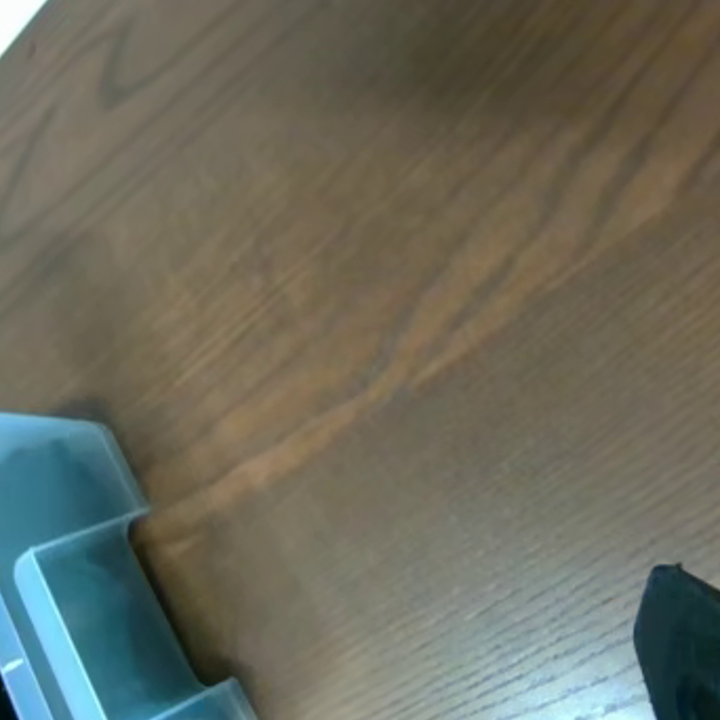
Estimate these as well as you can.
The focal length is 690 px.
The distance separating the container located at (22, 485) from the fingertips is 0.268 m.
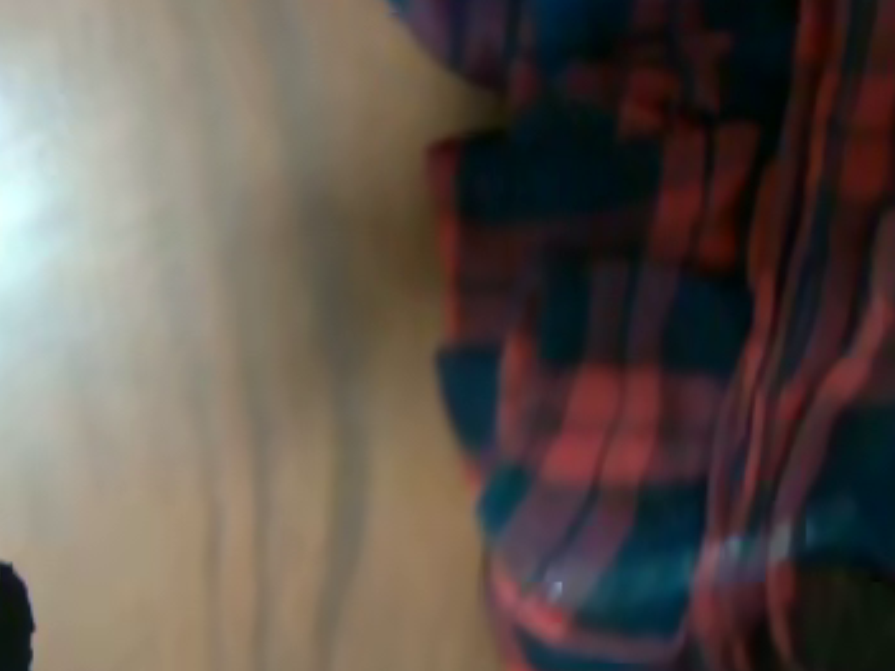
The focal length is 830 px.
The distance separating the plaid shirt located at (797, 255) from the fingertips is 0.148 m.
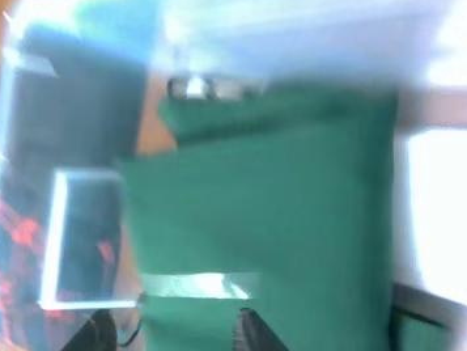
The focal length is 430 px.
The distance separating the green garment located at (262, 203) from the fingertips is 0.123 m.
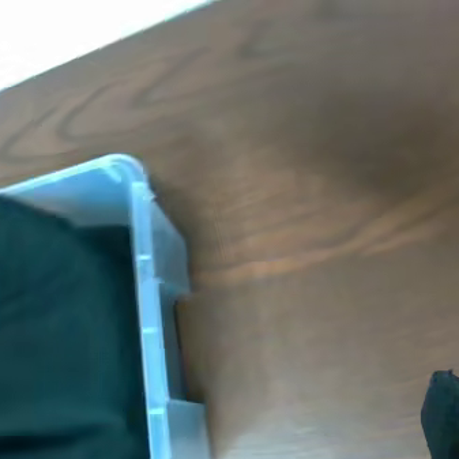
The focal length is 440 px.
The distance separating the black garment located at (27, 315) from the fingertips is 0.264 m.
